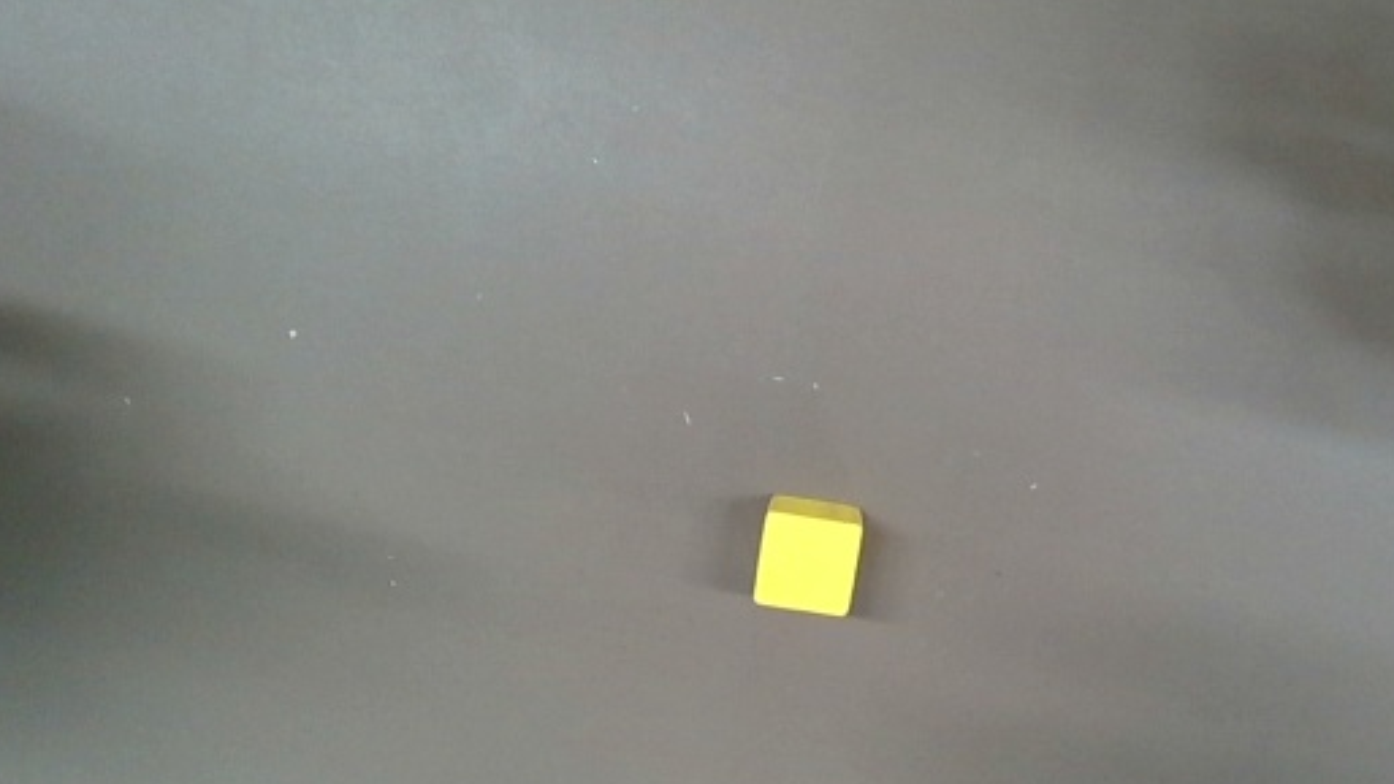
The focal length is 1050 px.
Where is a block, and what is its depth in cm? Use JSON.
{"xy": [809, 560], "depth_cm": 53.4}
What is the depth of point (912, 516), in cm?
57.9
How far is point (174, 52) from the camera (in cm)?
54.2
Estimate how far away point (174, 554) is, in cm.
58.8
